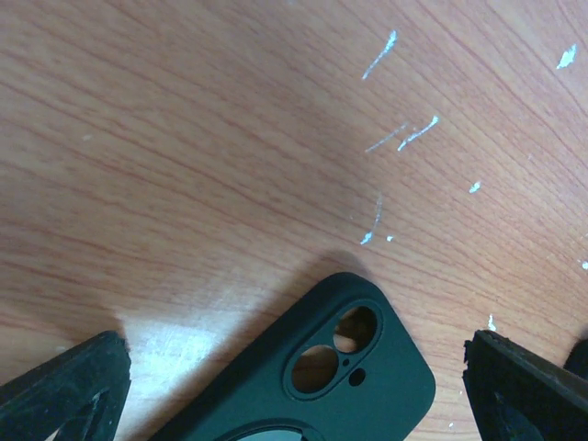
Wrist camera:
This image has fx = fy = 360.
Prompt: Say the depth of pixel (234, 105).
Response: 0.097 m

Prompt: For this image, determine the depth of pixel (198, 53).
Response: 0.091 m

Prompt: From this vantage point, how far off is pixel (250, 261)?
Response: 0.108 m

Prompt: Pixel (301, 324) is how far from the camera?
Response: 0.109 m

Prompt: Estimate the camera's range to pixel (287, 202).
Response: 0.109 m

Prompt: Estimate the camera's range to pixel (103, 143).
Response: 0.086 m

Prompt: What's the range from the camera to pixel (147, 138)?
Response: 0.090 m

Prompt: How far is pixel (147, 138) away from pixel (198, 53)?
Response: 0.025 m

